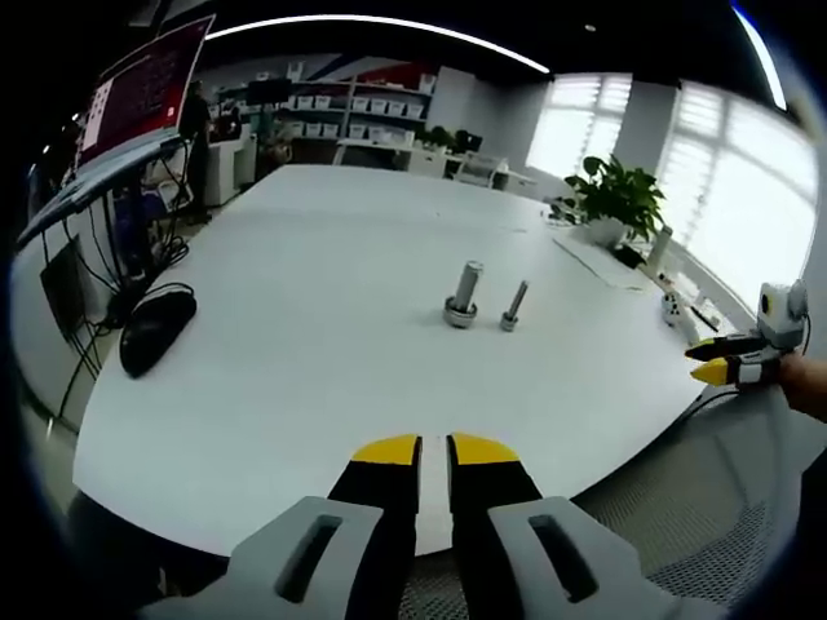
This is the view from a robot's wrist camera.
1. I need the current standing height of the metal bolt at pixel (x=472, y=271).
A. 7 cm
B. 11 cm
A.
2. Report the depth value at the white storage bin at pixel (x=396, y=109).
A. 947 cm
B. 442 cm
B.
